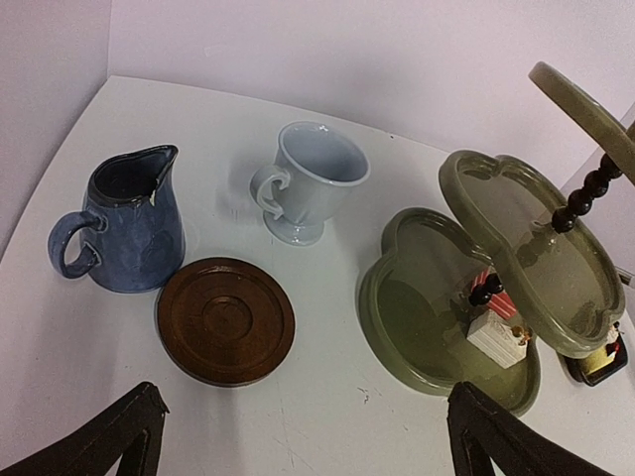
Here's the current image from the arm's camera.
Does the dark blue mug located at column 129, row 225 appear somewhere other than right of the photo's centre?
Yes.
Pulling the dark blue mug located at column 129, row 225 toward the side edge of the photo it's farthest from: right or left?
Right.
